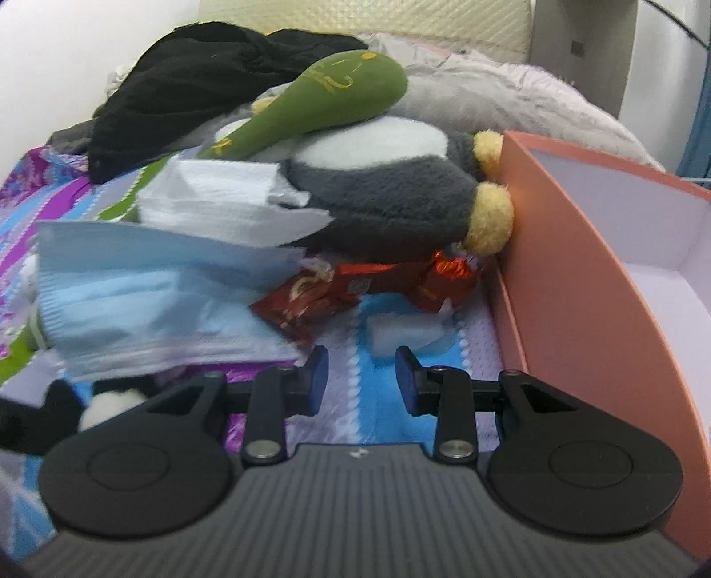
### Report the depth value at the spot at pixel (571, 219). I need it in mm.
135

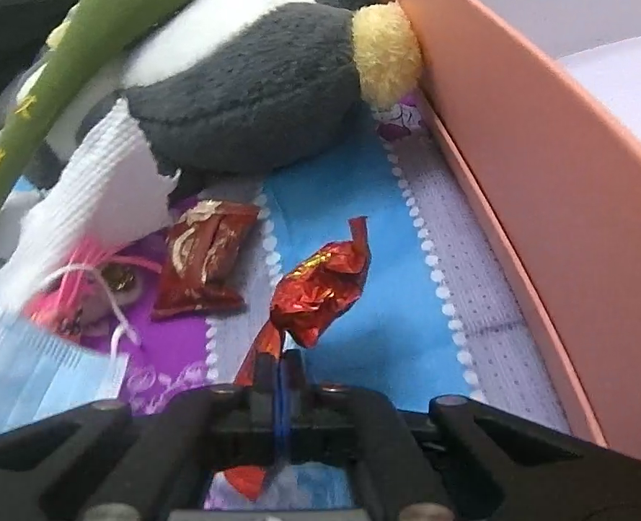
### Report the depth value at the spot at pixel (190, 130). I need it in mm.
270

